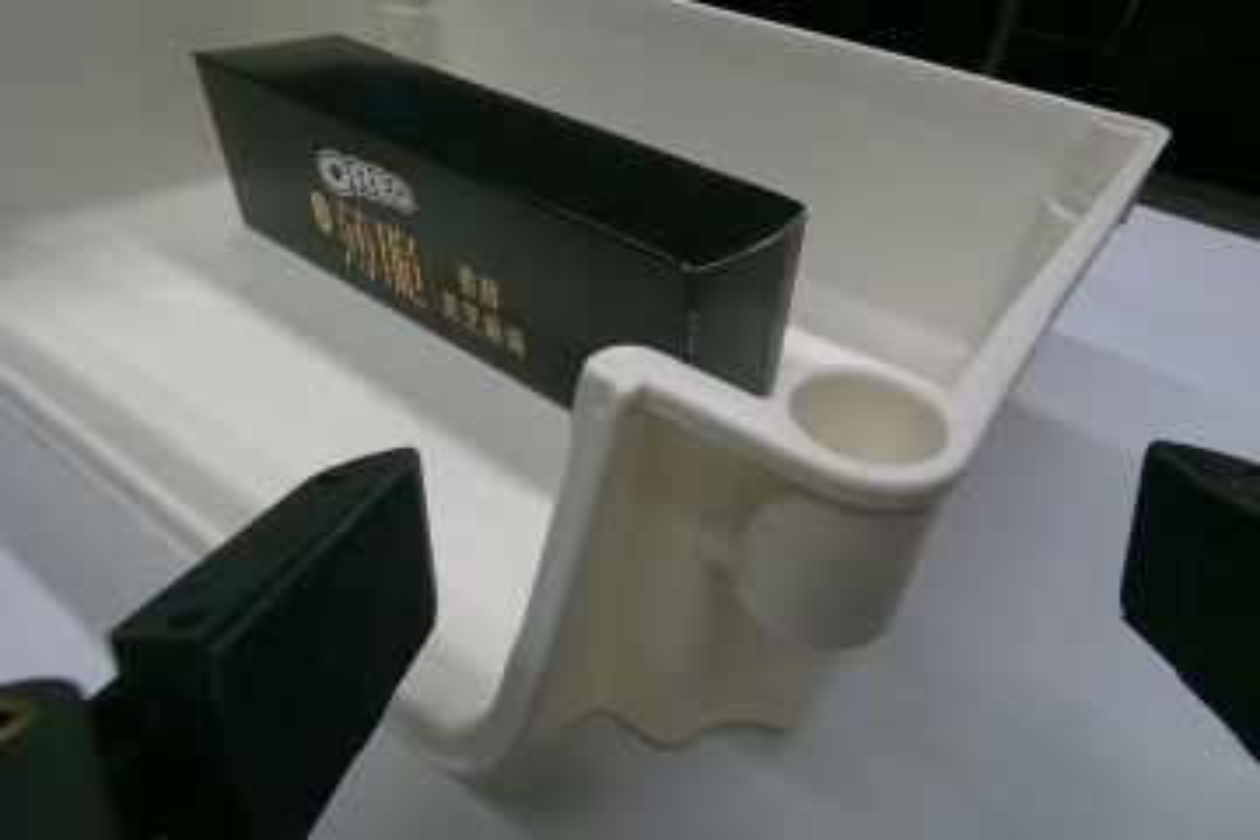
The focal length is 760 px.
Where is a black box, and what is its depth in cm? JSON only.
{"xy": [498, 225], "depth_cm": 17.8}
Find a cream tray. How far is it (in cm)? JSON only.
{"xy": [866, 421], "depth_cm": 8.2}
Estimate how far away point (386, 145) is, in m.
0.189
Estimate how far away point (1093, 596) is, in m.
0.176
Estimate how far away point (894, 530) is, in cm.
7.1
